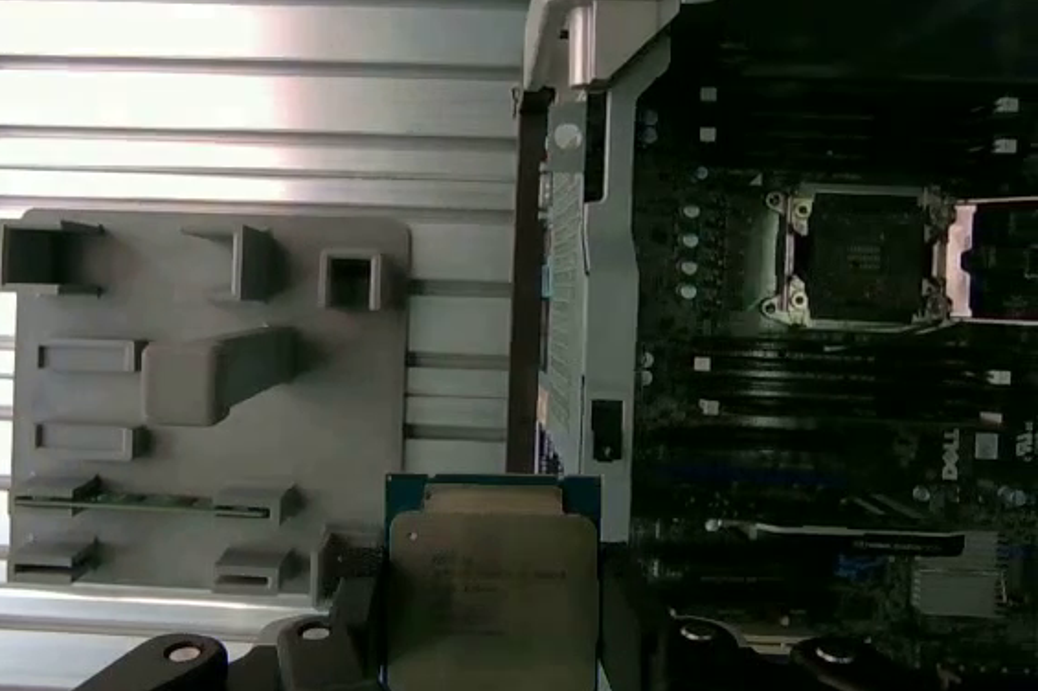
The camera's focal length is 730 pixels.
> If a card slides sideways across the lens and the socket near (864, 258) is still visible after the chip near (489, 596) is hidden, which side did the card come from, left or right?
Left.
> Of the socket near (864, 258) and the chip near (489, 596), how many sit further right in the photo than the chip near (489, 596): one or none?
One.
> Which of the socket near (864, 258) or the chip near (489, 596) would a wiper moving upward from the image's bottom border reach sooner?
The chip.
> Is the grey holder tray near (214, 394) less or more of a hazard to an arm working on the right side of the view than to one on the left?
Less.
